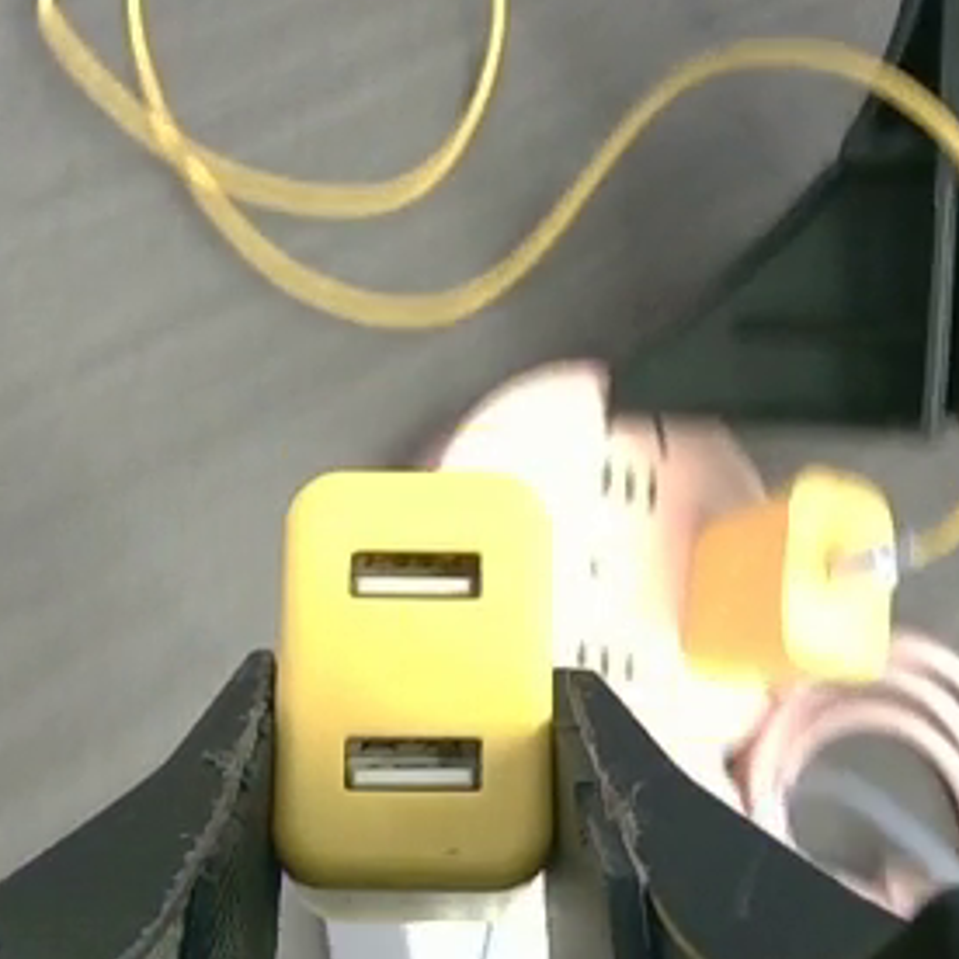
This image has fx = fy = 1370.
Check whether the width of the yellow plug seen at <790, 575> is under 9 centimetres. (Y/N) Y.
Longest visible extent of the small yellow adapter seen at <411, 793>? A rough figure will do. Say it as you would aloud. Four centimetres.
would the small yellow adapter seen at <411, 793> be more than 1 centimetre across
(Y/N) Y.
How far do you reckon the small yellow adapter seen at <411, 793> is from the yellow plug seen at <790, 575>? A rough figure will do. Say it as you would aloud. Twenty centimetres.
